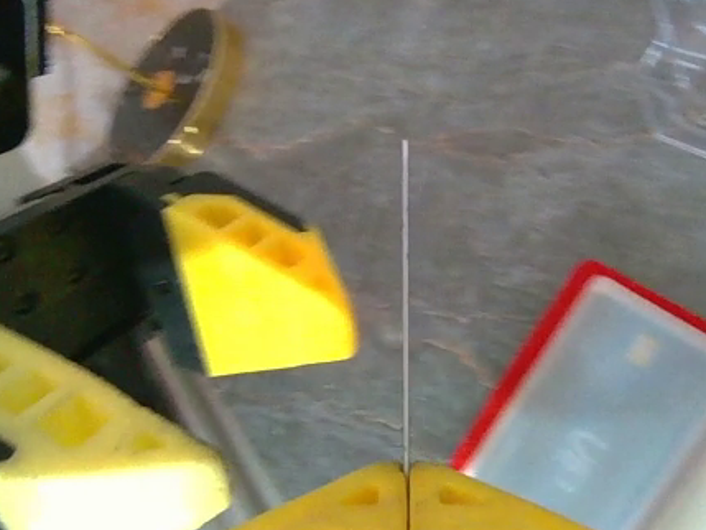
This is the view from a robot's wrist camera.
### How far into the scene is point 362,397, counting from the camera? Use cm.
30 centimeters

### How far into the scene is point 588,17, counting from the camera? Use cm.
29 centimeters

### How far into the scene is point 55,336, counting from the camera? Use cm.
18 centimeters

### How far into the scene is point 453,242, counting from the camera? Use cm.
30 centimeters

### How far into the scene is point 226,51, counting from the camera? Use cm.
49 centimeters

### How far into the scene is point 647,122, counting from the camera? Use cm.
25 centimeters

